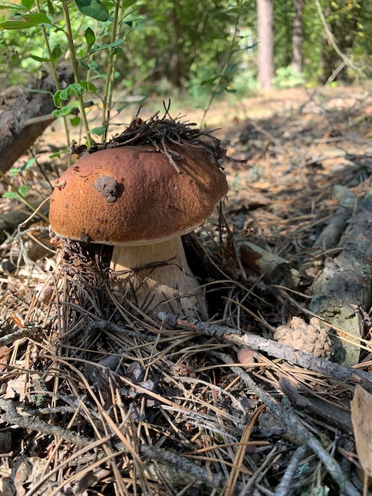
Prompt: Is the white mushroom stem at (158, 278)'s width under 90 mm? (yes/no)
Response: Yes.

